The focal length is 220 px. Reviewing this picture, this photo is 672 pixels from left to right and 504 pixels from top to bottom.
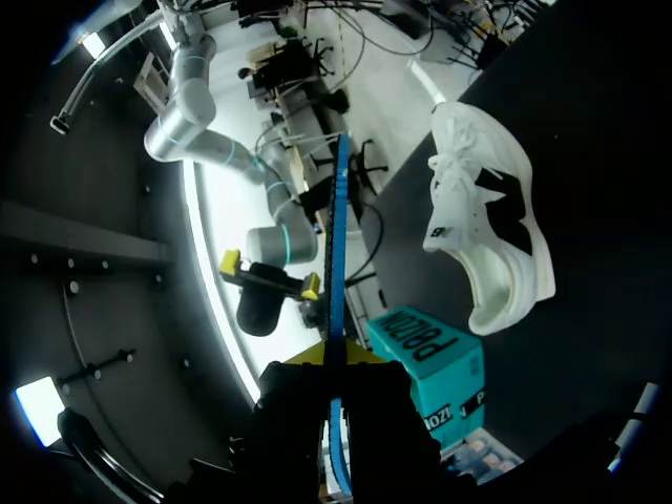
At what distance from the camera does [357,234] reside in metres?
3.32

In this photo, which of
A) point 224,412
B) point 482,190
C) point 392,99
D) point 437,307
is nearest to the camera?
point 482,190

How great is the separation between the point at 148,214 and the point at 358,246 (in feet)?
11.08

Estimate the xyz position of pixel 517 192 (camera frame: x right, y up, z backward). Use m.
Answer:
(0.190, 0.069, -0.169)

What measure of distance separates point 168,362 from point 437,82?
3939 mm

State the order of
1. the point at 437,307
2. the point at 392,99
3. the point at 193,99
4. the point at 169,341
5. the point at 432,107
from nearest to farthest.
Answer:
the point at 193,99
the point at 437,307
the point at 432,107
the point at 392,99
the point at 169,341

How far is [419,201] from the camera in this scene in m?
0.45

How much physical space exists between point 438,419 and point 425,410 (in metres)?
0.06

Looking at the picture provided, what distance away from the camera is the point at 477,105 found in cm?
19.7

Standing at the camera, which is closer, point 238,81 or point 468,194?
point 468,194

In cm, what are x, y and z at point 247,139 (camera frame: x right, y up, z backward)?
(-156.0, 206.3, -324.2)

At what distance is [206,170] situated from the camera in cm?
316.1

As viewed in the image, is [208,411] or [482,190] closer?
[482,190]

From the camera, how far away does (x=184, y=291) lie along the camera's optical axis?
280.8cm

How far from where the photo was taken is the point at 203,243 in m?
2.81

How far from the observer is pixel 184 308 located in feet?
9.06

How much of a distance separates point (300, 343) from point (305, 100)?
4260 millimetres

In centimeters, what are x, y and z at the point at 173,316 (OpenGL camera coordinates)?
(-238.9, -86.3, -252.5)

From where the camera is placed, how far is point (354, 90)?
77.71 inches

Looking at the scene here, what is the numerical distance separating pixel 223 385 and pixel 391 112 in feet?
13.95

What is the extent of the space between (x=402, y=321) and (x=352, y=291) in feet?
8.72

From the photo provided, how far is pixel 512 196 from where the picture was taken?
0.17 m
